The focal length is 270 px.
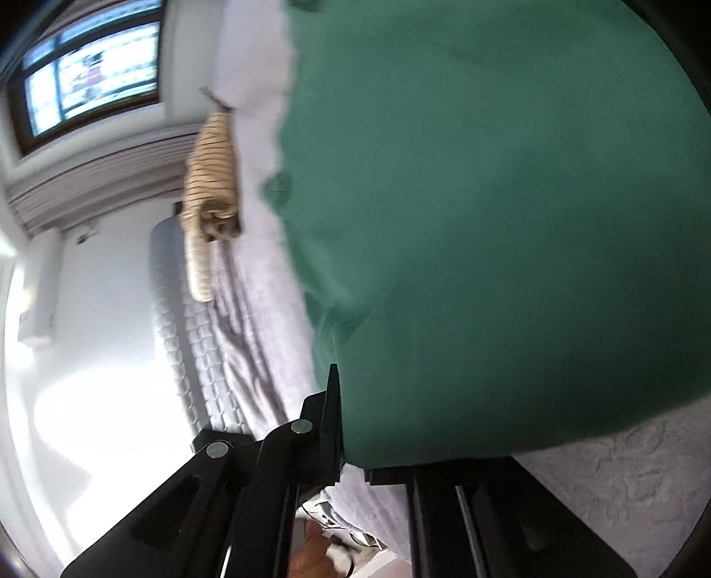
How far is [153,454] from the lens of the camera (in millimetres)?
1028

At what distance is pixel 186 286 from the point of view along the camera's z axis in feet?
3.989

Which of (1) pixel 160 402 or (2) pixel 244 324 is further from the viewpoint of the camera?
(1) pixel 160 402

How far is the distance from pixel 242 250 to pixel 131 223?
62.73 inches

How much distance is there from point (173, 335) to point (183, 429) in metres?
0.462

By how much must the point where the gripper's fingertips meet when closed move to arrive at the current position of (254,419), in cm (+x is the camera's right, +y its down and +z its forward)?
(-30.2, 32.2, 63.7)

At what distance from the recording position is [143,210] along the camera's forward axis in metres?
1.551

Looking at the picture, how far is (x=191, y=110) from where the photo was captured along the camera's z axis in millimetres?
1223

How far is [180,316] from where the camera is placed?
115.7 cm

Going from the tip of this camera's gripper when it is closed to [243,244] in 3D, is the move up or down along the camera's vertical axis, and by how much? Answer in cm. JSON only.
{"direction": "up", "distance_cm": 19.5}

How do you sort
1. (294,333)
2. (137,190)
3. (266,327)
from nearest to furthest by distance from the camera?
(294,333) → (266,327) → (137,190)

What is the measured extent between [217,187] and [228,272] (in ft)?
0.996

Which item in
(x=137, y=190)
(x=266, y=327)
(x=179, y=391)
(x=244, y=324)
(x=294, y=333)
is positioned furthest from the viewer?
(x=137, y=190)

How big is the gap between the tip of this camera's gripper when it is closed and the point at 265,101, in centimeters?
37.9

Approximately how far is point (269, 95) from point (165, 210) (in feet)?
6.324

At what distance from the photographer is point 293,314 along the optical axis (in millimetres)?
387

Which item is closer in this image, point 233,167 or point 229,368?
point 233,167

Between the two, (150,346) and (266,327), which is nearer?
(266,327)

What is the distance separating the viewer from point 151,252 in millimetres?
1302

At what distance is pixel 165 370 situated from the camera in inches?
42.04

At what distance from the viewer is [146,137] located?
114.3 cm

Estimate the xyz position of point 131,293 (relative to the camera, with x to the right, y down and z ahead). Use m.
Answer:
(-1.386, -0.073, 1.320)

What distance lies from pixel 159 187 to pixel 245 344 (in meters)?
1.677

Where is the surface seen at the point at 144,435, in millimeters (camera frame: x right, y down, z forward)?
(-1129, 714, 1049)

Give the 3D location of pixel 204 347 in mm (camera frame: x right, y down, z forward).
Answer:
(-665, 196, 1111)

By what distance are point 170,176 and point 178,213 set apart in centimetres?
29.5
